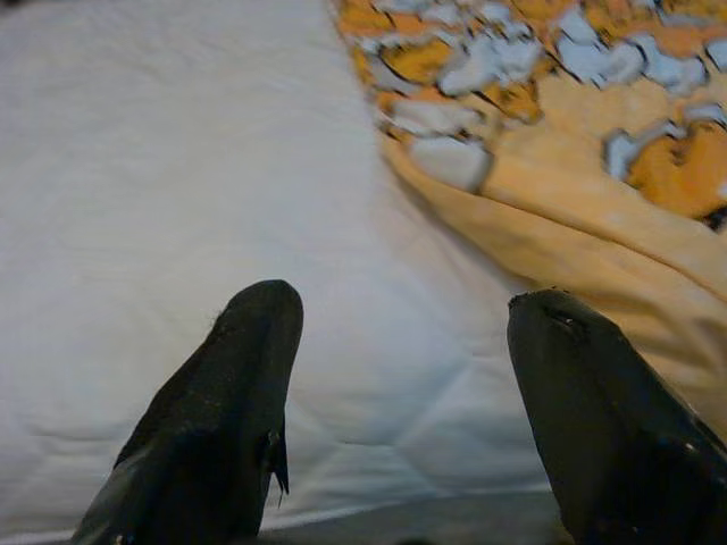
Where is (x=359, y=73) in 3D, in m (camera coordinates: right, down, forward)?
(-0.010, -0.260, 0.598)

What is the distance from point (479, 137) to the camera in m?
0.399

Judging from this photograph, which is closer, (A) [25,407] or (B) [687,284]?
(B) [687,284]

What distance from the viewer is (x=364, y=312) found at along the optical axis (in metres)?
0.329

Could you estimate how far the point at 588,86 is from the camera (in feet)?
1.668

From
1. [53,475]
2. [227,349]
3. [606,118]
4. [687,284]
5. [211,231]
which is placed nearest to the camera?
[227,349]

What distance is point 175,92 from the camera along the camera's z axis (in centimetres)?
60.9

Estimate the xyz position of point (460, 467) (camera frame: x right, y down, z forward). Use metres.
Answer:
(0.065, 0.135, 0.320)

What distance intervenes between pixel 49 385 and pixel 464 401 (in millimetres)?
278

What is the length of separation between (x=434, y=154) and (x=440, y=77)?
0.232 meters

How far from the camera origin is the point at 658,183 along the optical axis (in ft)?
1.226

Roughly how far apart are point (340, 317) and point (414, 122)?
0.247 m

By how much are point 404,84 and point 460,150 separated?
0.248 meters

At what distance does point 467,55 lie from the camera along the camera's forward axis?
57.2 cm

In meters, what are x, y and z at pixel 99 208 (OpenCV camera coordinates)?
(-0.249, -0.060, 0.427)

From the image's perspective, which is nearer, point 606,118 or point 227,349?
point 227,349

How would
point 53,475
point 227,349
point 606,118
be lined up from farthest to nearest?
1. point 606,118
2. point 53,475
3. point 227,349

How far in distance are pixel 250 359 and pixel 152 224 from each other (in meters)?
0.382

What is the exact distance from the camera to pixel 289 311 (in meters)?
0.091

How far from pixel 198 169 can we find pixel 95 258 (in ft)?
0.448

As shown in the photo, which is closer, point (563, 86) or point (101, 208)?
point (101, 208)

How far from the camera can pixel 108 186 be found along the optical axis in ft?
1.486

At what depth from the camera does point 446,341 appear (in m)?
0.321
